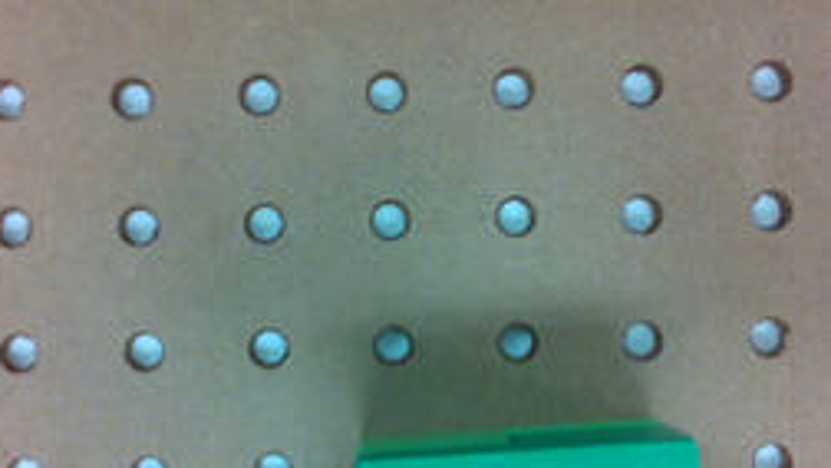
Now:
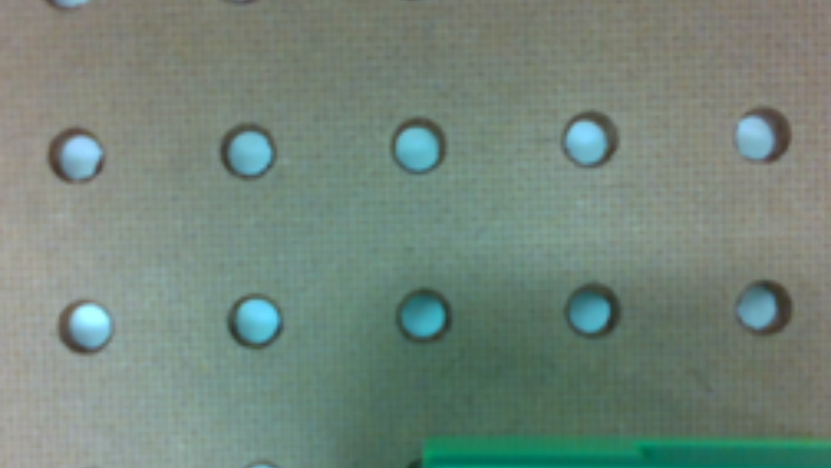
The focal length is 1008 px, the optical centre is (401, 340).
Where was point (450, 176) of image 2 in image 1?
[412, 242]
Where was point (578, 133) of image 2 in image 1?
[508, 210]
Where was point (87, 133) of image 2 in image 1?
[146, 209]
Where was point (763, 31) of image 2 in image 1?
[643, 138]
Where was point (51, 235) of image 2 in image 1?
[119, 284]
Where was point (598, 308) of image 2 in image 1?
[523, 340]
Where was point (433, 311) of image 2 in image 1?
[401, 341]
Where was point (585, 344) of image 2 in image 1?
[512, 366]
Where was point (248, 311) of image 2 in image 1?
[264, 340]
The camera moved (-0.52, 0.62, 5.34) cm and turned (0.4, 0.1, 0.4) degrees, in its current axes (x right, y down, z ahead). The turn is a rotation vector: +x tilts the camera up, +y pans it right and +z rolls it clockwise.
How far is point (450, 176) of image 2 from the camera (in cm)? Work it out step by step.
Match in image 1: (412, 242)
Lens distortion: small
Corrected for the turn = (412, 242) rotated by (-0.4, -0.1, -0.4) degrees = (410, 249)
Parallax in y = 249 - 176 = 73 px
Pixels from centre = 249 - 340 = -91 px
Depth = (focal length * move down - pixels from centre * move ahead) / parallax = (1008 * 0.62 - (-91) * 5.34) / 73 = (624.96 - (-485.94)) / 73 = 1110.9 / 73 = 15.2 cm
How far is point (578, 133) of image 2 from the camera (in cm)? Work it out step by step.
Match in image 1: (508, 210)
Lens distortion: small
Corrected for the turn = (508, 210) rotated by (-0.4, -0.1, -0.4) degrees = (505, 216)
Parallax in y = 216 - 133 = 83 px
Pixels from centre = 216 - 340 = -124 px
Depth = (focal length * move down - pixels from centre * move ahead) / parallax = (1008 * 0.62 - (-124) * 5.34) / 83 = (624.96 - (-662.16)) / 83 = 1287.12 / 83 = 15.5 cm
